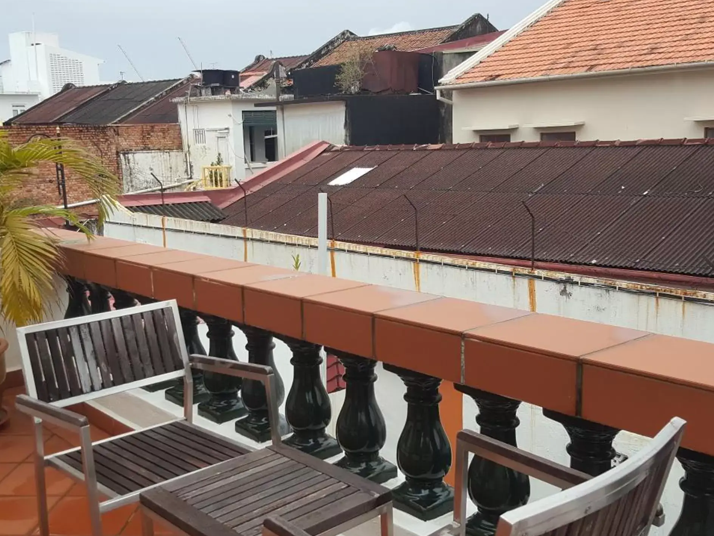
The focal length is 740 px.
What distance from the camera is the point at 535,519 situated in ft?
2.85

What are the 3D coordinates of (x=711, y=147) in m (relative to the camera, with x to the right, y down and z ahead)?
(4.55, -1.55, 9.75)

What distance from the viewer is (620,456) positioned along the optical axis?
1.82m

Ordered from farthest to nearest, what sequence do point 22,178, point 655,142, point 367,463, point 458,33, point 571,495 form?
point 458,33 > point 655,142 > point 22,178 > point 367,463 > point 571,495

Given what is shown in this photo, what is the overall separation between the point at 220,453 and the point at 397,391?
537 centimetres

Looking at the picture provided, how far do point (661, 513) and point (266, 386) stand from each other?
978 mm

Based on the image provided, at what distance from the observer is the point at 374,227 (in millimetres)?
9745

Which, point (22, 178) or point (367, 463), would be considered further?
point (22, 178)

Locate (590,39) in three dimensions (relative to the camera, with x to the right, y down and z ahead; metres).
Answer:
(4.23, -4.14, 13.68)

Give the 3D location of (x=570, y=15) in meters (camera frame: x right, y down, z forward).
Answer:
(4.14, -4.92, 14.69)

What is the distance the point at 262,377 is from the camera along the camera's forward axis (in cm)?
194

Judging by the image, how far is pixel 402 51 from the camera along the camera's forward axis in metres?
18.7

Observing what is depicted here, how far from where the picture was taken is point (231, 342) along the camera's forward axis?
2524 mm

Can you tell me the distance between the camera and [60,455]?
1.93 metres

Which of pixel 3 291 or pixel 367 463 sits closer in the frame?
pixel 367 463

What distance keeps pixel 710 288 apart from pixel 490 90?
857 centimetres

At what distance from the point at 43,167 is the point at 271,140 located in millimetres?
8229

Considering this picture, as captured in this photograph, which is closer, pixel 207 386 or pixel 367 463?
pixel 367 463

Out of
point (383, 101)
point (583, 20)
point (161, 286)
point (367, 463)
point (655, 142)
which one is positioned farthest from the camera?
point (383, 101)

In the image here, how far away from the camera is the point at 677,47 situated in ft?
39.9

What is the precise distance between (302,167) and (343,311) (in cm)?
1234

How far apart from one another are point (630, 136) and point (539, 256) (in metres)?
6.15

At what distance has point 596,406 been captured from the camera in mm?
1370
